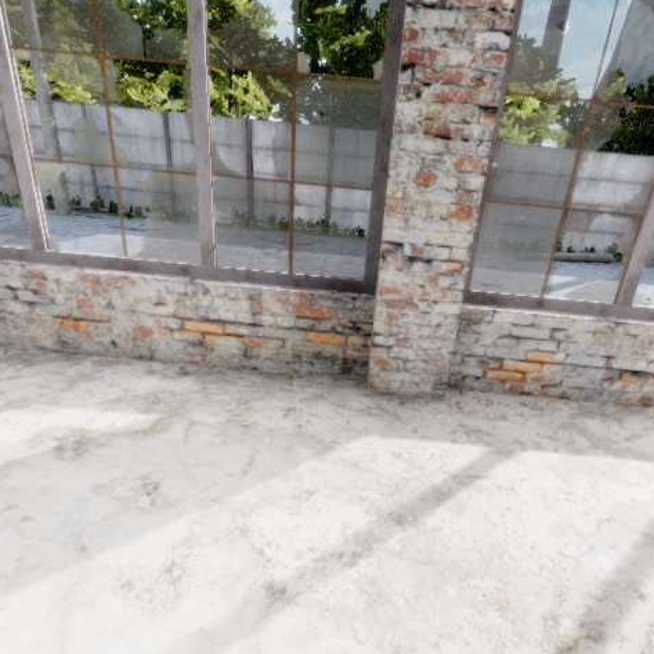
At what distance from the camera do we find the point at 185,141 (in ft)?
56.4

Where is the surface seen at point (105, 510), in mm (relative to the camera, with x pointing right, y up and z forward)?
(-1061, -896, 2196)

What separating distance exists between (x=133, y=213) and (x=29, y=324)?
1579cm

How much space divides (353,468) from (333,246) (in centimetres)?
1295

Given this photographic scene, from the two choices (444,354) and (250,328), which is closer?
(444,354)

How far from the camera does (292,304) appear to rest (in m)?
3.41

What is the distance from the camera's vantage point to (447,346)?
10.4 feet

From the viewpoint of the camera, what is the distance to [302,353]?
3.55 m

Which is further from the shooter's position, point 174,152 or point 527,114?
point 527,114

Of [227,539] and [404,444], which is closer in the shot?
[227,539]

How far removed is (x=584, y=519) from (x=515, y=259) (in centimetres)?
1447

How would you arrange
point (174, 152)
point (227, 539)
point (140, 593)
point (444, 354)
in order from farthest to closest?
point (174, 152) → point (444, 354) → point (227, 539) → point (140, 593)

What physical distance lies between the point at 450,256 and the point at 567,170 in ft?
53.4

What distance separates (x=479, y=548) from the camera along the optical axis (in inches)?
79.7

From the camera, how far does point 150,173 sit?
17.8 metres

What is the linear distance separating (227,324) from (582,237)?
1740 centimetres

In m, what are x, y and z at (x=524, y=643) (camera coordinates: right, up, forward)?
(0.77, -1.23, 1.60)

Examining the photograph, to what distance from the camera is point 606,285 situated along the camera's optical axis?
12.5 meters

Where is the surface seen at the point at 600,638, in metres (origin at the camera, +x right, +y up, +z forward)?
(1.09, -1.24, 1.62)

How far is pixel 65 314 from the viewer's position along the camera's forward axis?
144 inches

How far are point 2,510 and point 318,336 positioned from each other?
6.94ft

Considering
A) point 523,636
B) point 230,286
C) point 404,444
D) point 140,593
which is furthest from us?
point 230,286

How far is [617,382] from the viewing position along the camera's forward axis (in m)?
3.33
